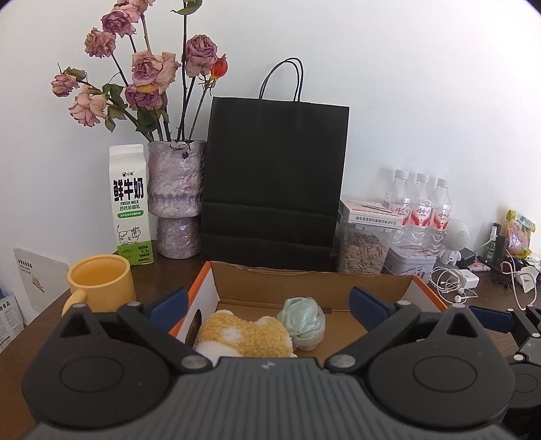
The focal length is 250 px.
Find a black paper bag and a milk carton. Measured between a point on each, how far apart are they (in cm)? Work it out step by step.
Black paper bag: pixel (276, 176), depth ≈ 44.8 cm
Milk carton: pixel (130, 204), depth ≈ 41.5 cm
Gap in the image plane ≈ 27.3 cm
Depth gap = 44.8 - 41.5 = 3.3 cm
Distance = √(gap in the image plane² + depth gap²) = √(27.3² + 3.3²) = 27.5 cm
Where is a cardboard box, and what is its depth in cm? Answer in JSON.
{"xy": [304, 276], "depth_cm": 35.8}
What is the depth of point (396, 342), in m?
0.069
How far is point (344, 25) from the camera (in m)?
0.439
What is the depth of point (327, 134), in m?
0.415
